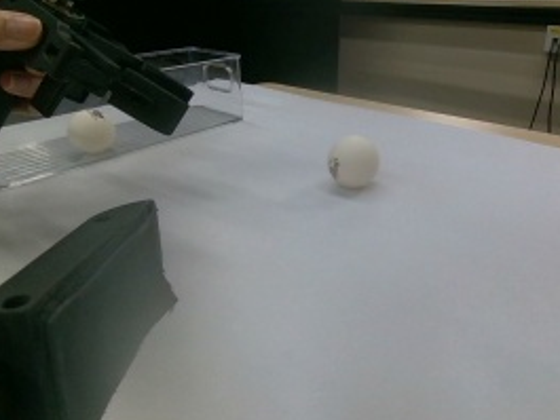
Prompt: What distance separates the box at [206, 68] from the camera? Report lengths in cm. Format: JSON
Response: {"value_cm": 47.3}

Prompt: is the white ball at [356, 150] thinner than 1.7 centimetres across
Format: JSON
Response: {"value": false}

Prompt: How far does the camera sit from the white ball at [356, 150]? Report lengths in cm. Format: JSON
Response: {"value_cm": 33.7}

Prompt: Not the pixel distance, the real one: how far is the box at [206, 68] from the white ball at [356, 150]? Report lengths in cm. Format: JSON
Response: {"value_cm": 22.2}

